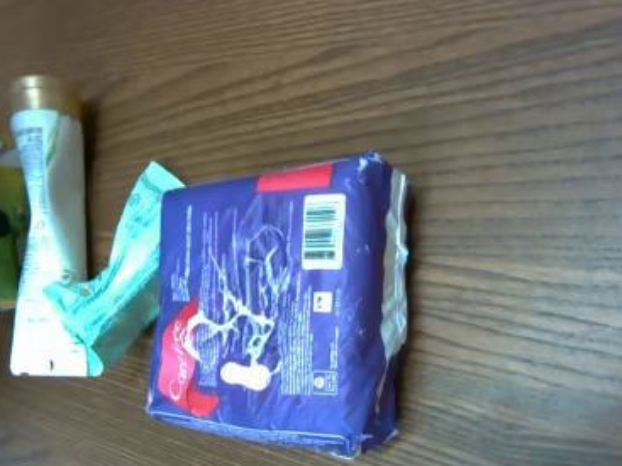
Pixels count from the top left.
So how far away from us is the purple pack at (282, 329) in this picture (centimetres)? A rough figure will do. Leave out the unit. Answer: 24
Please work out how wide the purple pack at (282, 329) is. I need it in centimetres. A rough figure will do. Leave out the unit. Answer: 12
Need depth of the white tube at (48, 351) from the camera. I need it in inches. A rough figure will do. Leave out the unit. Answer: 14
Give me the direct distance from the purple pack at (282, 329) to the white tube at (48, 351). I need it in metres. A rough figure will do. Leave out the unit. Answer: 0.20
